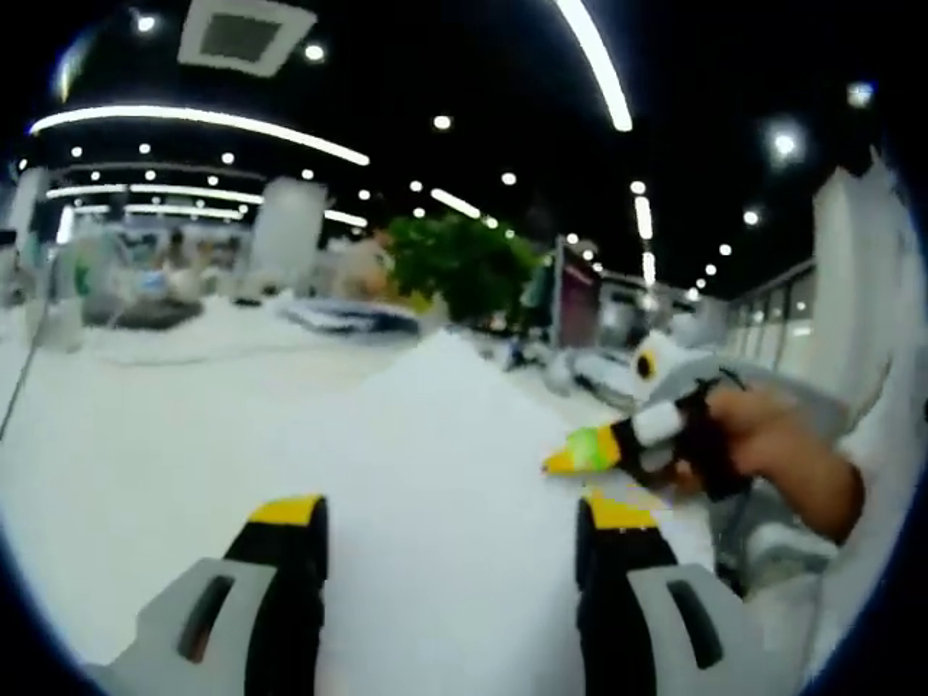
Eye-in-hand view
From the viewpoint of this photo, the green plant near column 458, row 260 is 492 millimeters away.
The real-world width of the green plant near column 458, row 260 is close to 271 millimeters.
